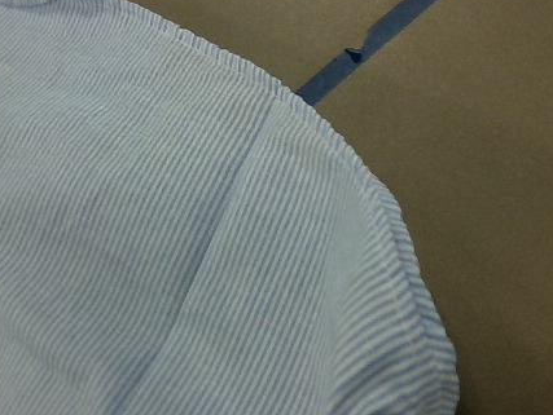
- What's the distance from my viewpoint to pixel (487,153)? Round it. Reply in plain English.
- Roughly 21 centimeters.
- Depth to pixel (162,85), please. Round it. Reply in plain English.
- Depth: 24 centimeters.
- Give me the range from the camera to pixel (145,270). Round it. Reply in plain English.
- Depth: 22 centimeters.
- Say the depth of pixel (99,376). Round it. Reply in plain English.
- Maybe 21 centimeters.
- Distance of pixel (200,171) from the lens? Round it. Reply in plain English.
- Around 22 centimeters.
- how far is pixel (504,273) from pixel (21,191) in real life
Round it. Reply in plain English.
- I get 18 centimeters.
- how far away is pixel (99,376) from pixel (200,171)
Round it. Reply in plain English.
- The distance is about 8 centimeters.
